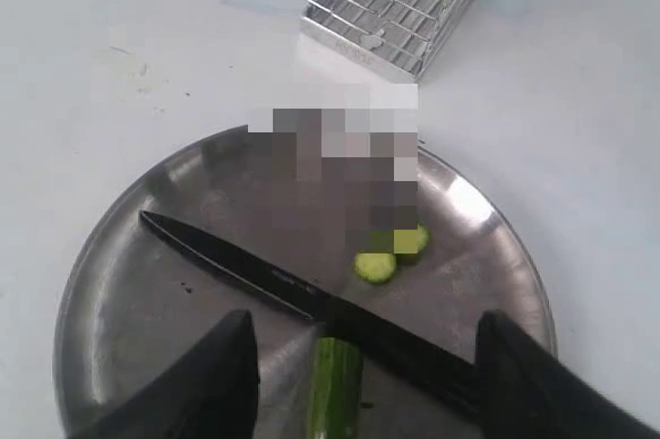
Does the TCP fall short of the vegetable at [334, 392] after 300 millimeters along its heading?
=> nope
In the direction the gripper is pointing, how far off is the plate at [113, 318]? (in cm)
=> 15 centimeters
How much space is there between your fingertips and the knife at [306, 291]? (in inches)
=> 8 inches
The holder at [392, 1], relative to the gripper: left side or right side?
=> right
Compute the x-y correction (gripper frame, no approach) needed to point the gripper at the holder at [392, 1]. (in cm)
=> 3 centimeters right; 6 centimeters up
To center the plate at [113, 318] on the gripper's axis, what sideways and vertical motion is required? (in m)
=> 0.13 meters left; 0.09 meters down
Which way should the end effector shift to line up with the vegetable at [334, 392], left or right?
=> left
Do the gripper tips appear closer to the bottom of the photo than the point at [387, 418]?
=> nope
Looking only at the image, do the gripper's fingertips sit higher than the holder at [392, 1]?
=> nope
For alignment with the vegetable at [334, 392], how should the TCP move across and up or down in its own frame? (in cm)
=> 1 centimeter left; 11 centimeters down
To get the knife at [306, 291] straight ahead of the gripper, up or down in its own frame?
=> down
